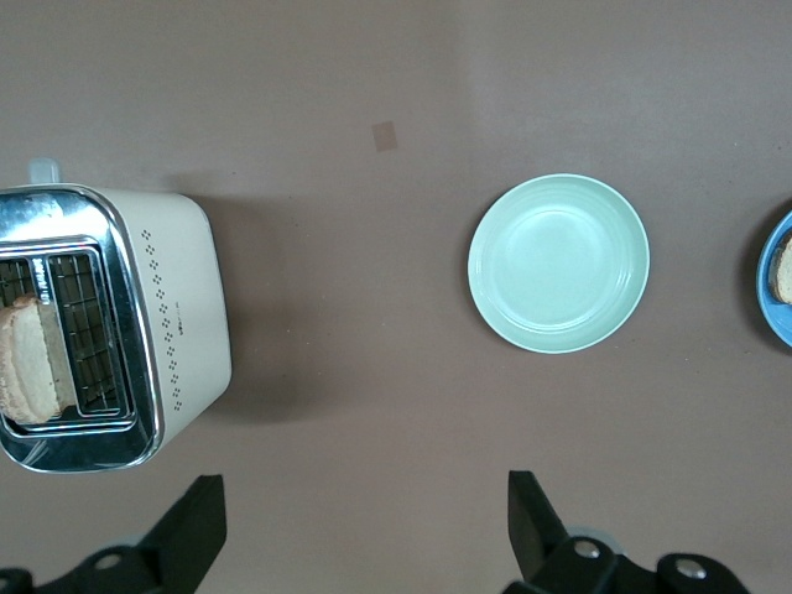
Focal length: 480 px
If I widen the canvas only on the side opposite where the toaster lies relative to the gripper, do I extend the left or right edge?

Right.

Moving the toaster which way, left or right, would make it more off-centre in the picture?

Left.

